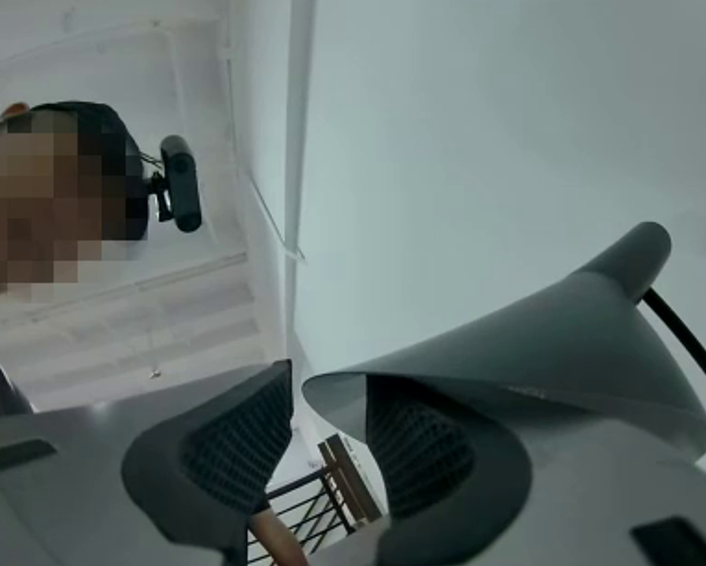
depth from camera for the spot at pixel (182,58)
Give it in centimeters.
102cm
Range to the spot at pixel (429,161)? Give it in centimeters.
46cm
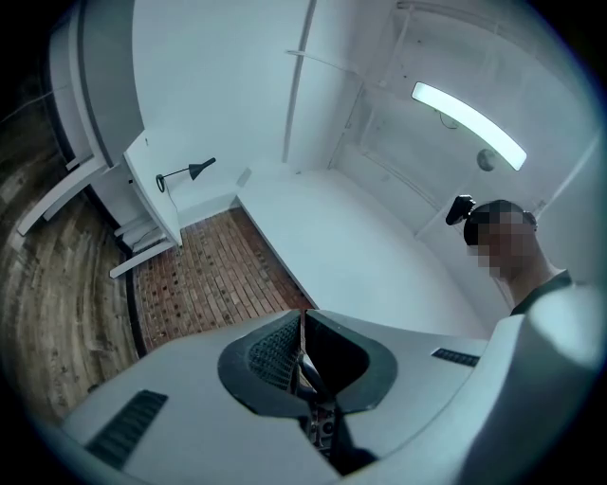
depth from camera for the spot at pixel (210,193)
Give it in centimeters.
125cm
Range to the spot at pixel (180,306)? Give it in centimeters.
78cm
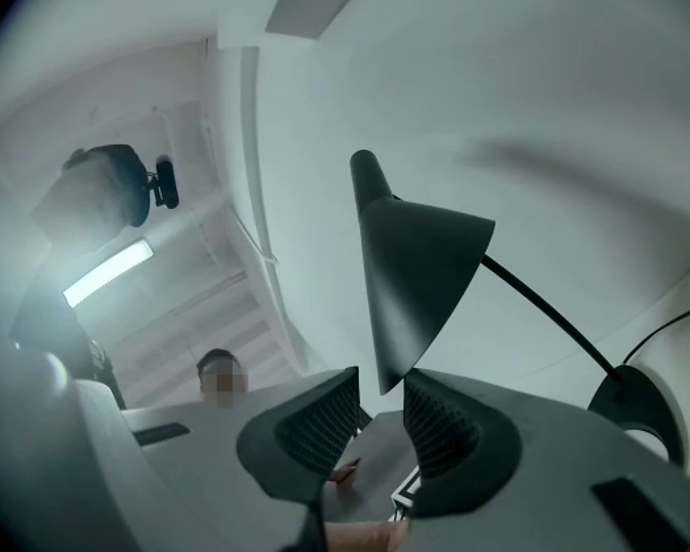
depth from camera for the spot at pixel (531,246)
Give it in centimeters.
21cm
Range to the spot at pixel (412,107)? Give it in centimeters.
26cm
